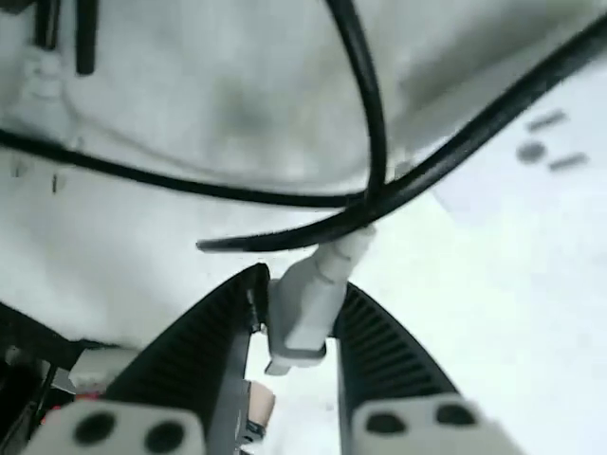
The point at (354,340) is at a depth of 0.100 meters.
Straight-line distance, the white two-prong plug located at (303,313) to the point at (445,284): 0.070 meters.
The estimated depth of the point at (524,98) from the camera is 0.088 meters.
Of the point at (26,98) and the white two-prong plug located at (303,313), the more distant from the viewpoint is the point at (26,98).
